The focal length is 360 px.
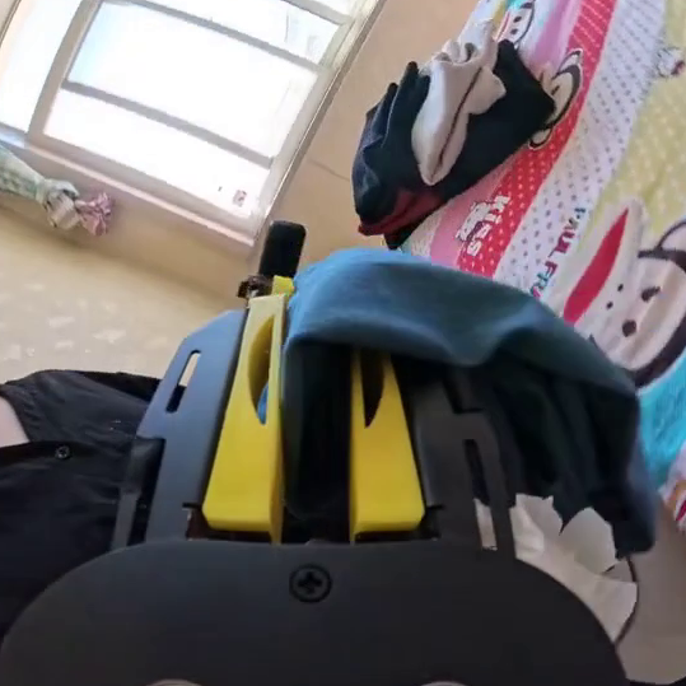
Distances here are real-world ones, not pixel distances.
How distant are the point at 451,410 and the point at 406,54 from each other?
1.67m

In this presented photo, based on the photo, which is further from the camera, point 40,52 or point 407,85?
point 40,52

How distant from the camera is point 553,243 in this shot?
0.39m

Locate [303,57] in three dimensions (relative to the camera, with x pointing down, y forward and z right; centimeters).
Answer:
(-131.5, 133.0, -16.0)

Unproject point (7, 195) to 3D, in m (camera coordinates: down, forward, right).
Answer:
(-0.704, 1.185, -1.668)

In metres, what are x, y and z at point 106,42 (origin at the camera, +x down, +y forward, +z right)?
(-1.477, 1.125, -1.157)

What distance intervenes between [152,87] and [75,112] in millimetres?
457

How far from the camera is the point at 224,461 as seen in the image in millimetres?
69

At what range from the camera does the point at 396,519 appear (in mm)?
63

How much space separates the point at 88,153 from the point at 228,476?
6.637 feet

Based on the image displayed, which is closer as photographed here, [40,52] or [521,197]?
[521,197]

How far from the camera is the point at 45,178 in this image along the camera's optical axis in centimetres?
116.0

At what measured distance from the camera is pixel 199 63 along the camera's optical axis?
127.1 cm

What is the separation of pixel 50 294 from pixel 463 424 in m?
1.47

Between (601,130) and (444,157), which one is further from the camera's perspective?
(444,157)

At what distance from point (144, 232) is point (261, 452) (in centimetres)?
175.2

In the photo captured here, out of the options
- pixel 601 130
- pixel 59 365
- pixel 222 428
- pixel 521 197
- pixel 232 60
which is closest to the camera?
pixel 222 428

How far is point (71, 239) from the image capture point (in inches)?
54.06

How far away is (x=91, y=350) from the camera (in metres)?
0.98

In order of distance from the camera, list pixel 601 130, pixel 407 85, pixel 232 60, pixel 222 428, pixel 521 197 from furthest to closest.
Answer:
pixel 232 60
pixel 407 85
pixel 521 197
pixel 601 130
pixel 222 428

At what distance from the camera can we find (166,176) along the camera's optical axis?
149.3 centimetres

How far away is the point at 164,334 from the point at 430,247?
3.470 ft

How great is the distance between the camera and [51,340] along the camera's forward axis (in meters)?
0.90
